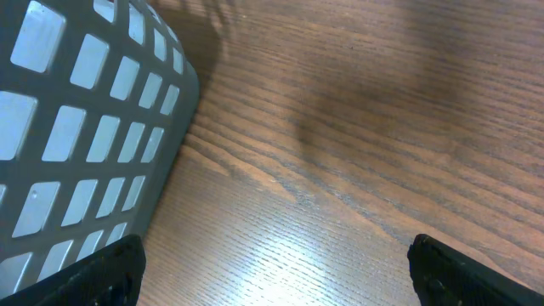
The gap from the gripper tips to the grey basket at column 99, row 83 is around 110 millimeters.
